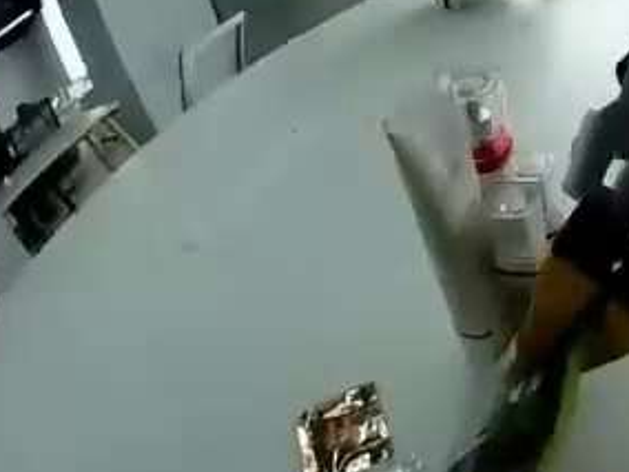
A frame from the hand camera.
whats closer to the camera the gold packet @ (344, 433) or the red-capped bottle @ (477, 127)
the red-capped bottle
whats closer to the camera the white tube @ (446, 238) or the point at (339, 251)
the white tube @ (446, 238)
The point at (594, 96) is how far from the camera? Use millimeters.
around 482 millimeters
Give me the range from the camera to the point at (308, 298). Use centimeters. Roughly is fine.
around 41 centimeters
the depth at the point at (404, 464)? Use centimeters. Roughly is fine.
around 26 centimeters
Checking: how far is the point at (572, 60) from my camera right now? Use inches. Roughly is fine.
around 23 inches
